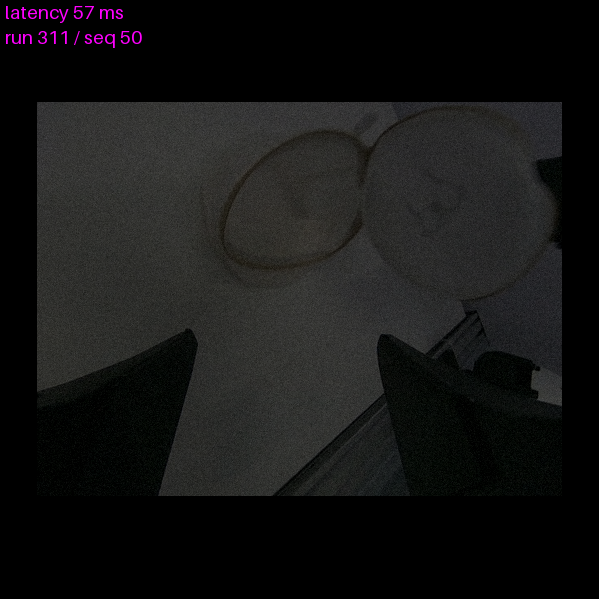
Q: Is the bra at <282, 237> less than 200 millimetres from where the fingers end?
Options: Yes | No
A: No
